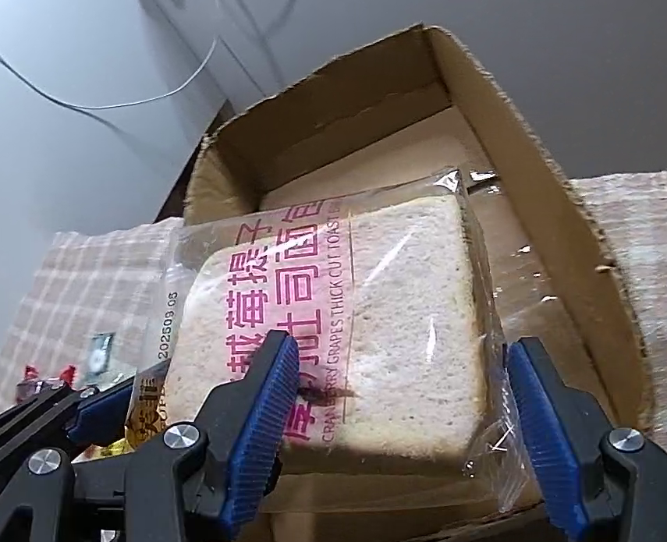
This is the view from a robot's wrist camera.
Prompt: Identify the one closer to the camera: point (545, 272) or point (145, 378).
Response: point (145, 378)

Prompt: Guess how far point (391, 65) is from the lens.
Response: 0.278 m

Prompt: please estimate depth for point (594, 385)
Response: 0.160 m

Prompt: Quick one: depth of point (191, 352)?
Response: 0.149 m

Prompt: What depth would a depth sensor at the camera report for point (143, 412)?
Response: 0.145 m

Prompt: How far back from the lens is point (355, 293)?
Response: 0.129 m

